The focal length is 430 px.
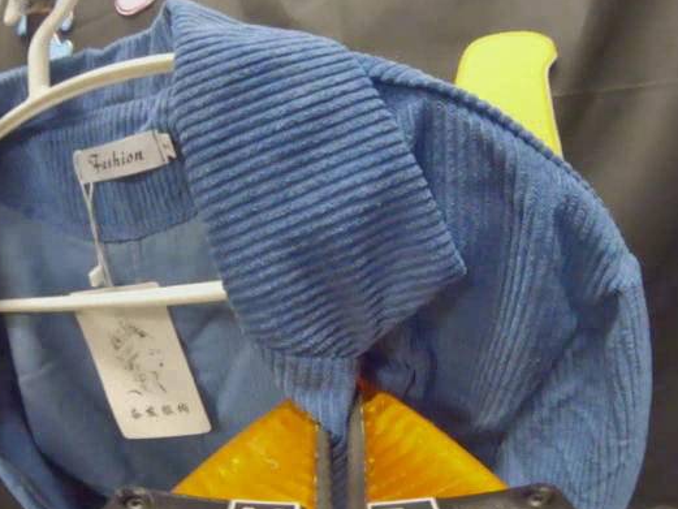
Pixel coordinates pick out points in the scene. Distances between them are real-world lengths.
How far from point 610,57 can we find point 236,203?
0.590 m

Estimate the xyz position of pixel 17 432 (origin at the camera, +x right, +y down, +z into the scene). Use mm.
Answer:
(-187, 124, 169)

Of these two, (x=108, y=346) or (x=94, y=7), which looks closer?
(x=108, y=346)

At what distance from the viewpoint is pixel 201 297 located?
0.501 feet

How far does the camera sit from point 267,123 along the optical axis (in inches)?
3.56

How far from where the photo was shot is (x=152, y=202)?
0.489ft

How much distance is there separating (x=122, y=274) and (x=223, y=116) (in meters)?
0.108

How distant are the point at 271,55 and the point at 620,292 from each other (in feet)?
0.420

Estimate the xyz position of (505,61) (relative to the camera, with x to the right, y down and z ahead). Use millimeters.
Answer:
(218, -279, 458)

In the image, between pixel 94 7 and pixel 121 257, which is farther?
pixel 94 7

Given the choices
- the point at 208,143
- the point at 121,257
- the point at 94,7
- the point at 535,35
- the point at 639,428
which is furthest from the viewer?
the point at 94,7

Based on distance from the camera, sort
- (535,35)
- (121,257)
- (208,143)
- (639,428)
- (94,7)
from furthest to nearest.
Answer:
(94,7) > (535,35) > (121,257) > (639,428) > (208,143)

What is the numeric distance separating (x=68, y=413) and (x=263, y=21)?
1.966 ft

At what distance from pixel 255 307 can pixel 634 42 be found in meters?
0.637

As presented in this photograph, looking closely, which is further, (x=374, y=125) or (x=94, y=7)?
(x=94, y=7)

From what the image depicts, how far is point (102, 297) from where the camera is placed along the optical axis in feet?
0.525

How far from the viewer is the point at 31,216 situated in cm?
16.4

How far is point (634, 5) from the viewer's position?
39.0 centimetres

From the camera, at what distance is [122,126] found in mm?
140

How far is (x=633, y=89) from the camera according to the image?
0.421 m

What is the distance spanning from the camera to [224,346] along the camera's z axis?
0.541ft

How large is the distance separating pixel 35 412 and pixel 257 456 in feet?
0.583

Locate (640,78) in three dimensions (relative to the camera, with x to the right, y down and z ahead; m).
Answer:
(0.418, -0.262, 0.414)
